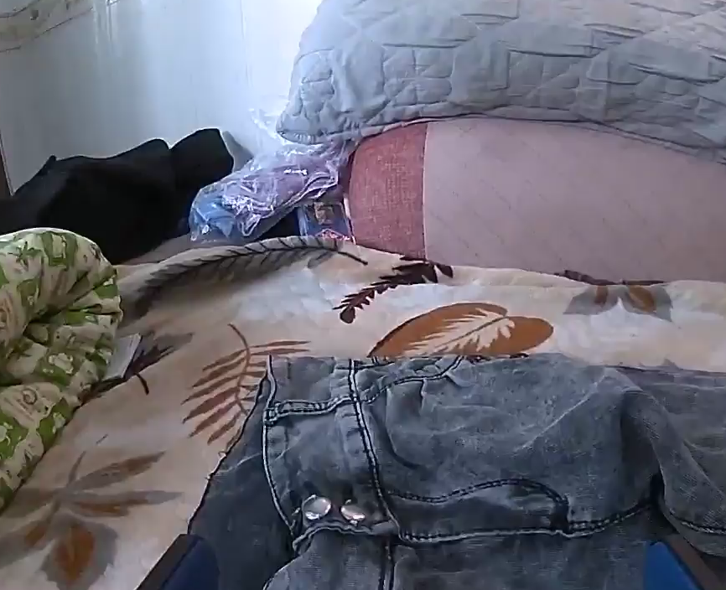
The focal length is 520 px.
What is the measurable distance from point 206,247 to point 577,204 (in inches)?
16.33

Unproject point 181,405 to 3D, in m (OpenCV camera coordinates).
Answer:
(-0.148, 0.083, 0.391)

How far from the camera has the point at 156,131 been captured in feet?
3.014

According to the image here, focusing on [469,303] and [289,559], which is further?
[469,303]

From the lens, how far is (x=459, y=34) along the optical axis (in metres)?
0.514

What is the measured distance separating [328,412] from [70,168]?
1.672 feet

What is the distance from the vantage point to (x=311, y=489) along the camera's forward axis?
266 millimetres

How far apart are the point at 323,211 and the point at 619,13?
43.6 centimetres

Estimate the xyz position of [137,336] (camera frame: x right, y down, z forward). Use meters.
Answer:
(-0.227, 0.033, 0.484)

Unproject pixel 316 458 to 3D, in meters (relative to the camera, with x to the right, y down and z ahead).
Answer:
(-0.028, 0.094, 0.289)

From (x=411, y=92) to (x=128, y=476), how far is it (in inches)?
18.73

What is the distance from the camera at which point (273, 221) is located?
633 mm

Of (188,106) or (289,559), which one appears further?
(188,106)

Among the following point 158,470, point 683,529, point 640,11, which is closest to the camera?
point 683,529

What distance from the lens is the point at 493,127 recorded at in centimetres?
56.2

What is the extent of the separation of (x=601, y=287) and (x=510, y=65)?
0.262 meters

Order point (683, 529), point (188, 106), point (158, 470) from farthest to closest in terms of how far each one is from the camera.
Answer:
point (188, 106)
point (158, 470)
point (683, 529)

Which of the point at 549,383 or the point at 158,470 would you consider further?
the point at 158,470

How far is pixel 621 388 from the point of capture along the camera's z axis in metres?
0.237

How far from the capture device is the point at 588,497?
0.743 ft

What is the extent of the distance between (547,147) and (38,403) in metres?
0.562

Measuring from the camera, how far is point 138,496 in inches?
11.87

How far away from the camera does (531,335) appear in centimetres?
44.5
